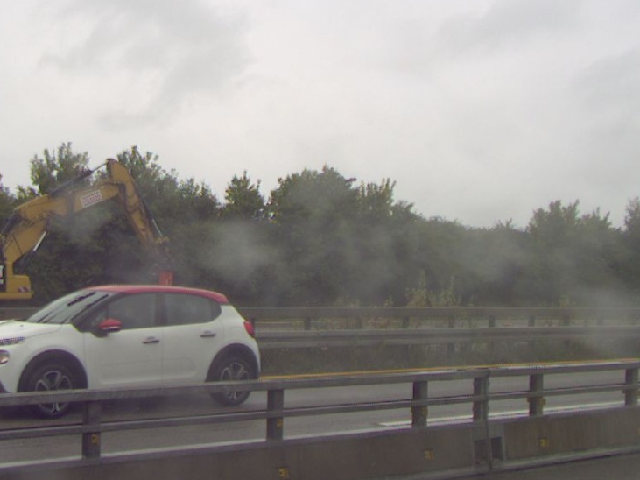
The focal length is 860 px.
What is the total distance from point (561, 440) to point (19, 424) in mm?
5249

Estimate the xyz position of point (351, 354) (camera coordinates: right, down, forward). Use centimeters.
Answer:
(55, 212, 1710)

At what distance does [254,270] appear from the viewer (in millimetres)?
46181

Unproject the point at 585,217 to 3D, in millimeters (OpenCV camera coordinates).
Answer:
(19091, -1499, 70214)

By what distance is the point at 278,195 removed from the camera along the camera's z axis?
163ft

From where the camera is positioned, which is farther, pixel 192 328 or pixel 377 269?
pixel 377 269

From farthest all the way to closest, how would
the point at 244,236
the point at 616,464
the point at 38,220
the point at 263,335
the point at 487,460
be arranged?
the point at 244,236
the point at 38,220
the point at 263,335
the point at 616,464
the point at 487,460

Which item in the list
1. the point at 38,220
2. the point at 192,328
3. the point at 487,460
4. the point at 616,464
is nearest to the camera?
the point at 487,460

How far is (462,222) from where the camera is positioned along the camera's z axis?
199 feet

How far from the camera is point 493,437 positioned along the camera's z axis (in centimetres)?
778

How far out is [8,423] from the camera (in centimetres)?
856

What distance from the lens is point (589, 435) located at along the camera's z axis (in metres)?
8.89

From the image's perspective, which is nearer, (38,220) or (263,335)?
(263,335)

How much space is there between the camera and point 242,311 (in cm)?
1103

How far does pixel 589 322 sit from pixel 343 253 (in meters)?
28.8

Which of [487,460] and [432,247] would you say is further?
[432,247]

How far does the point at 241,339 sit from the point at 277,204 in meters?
39.8

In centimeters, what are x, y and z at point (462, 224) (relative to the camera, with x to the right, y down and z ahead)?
(905, -90, 6058)

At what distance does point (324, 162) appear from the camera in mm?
51540

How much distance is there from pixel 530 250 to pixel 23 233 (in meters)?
43.7

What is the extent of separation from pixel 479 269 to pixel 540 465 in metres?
49.9

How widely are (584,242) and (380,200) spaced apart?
20539 millimetres

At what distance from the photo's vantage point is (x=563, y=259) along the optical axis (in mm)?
64108
